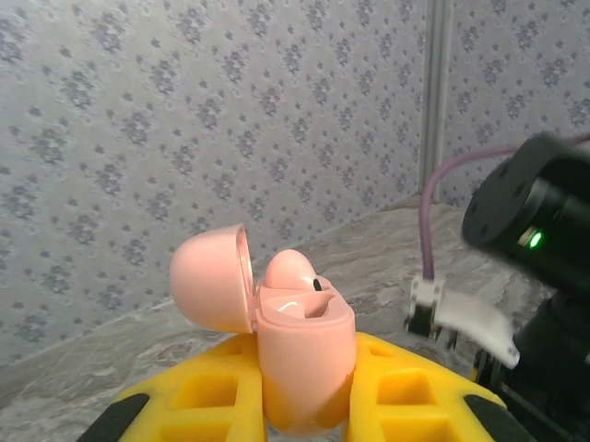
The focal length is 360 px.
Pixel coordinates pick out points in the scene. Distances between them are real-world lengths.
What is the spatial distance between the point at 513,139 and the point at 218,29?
0.62 meters

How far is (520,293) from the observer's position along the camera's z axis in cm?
56.4

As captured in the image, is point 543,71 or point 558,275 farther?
point 543,71

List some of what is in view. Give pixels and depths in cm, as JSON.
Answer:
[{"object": "pink charging case", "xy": [304, 368], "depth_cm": 6.6}]

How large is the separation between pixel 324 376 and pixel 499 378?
0.19m

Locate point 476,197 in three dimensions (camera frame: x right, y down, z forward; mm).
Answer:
(107, -15, 218)

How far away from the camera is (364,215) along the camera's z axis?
886mm

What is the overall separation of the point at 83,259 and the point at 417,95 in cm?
77.2

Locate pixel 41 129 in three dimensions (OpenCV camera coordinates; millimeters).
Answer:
(-348, -124, 482)

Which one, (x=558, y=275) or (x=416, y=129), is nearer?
(x=558, y=275)

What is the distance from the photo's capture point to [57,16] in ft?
1.49

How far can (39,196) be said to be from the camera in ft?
1.65

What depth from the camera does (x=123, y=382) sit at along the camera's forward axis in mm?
485

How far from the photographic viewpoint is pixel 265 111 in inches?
25.76

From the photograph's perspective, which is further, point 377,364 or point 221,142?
point 221,142

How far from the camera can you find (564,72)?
2.102 feet

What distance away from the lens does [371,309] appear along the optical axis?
0.57 m

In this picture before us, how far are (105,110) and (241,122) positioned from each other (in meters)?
0.21
